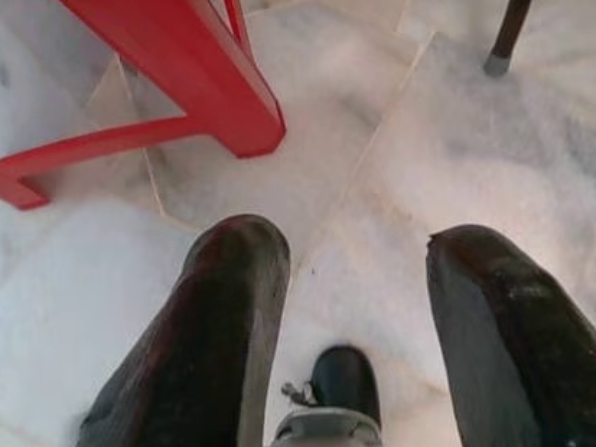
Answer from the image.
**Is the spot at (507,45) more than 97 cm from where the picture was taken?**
no

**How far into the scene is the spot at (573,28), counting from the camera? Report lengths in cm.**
66.0

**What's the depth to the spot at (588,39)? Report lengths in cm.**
65.7

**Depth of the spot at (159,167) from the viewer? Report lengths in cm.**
69.9

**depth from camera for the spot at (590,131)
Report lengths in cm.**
64.6

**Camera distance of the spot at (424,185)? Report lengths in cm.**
66.3

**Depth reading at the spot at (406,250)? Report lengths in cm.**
65.7

